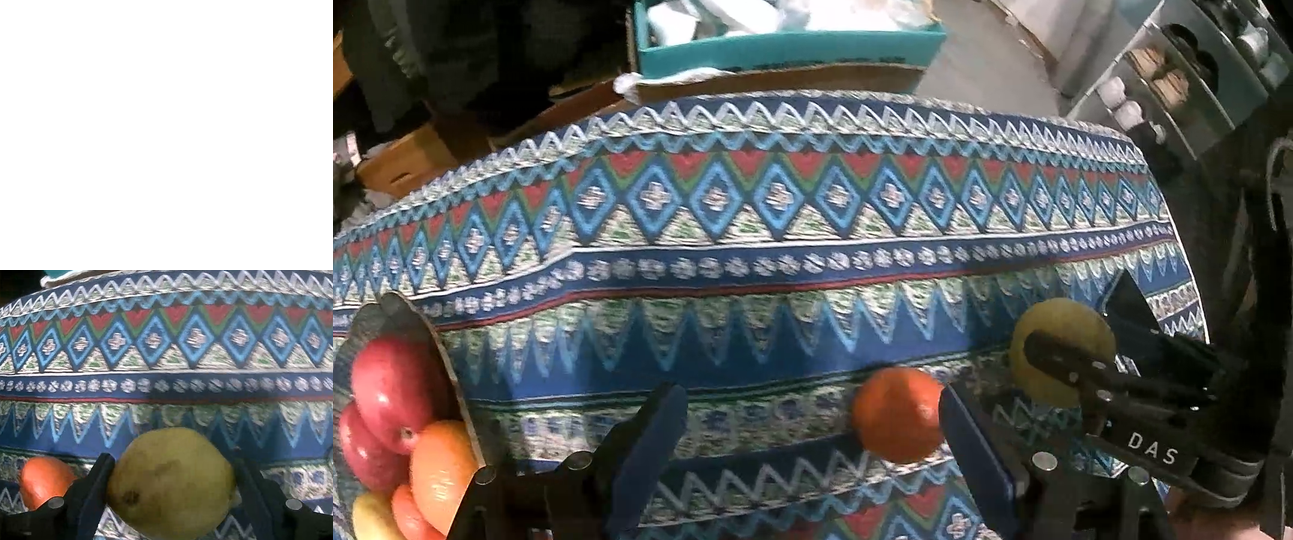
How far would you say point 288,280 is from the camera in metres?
0.17

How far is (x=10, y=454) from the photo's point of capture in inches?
6.97

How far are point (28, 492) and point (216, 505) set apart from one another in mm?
123

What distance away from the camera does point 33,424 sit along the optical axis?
0.19 meters

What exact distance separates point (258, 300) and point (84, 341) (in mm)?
162

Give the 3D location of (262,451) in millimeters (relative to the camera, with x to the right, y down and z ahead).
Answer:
(71, 35, 158)

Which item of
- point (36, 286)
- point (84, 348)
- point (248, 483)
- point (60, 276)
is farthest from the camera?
point (36, 286)

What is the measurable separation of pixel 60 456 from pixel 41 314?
150 mm

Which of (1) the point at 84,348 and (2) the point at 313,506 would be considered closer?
(2) the point at 313,506

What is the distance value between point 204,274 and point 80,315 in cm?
12.4

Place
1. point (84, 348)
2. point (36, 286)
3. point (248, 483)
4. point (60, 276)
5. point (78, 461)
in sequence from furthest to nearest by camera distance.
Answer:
point (36, 286) > point (60, 276) > point (84, 348) > point (78, 461) > point (248, 483)

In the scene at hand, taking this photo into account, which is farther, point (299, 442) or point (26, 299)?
point (26, 299)

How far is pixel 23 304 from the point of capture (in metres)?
0.21

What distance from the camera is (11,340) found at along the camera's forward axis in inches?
8.23

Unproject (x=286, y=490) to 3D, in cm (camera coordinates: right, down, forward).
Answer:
(8.8, 6.4, 14.5)

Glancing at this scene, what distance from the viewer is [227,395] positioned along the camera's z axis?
174 mm

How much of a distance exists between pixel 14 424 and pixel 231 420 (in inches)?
7.72

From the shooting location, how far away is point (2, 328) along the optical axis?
0.685 ft

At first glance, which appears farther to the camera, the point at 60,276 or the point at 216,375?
the point at 60,276

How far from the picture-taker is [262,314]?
0.574 ft

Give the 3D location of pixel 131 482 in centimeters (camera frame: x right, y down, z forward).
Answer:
(-1.5, 3.3, 9.4)

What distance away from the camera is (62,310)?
20.6 centimetres

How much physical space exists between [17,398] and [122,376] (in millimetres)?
112
